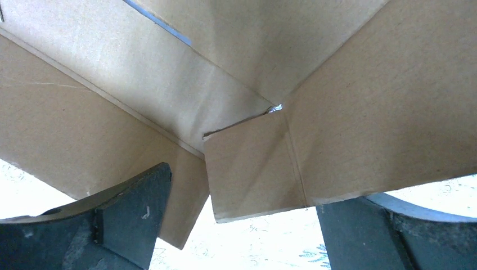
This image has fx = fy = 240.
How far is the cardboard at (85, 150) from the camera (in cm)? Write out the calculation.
Actual span ≈ 5.6 cm
Opposite edges: (61, 190), (113, 104)
Span in pixels = √((113 - 61)² + (190 - 104)²) = 100 px
Distance = focal length · actual span / span in pixels = 240 · 5.6 / 100 = 13.4 cm
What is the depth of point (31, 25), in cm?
12.8
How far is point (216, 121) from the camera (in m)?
0.140
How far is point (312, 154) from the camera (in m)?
0.097
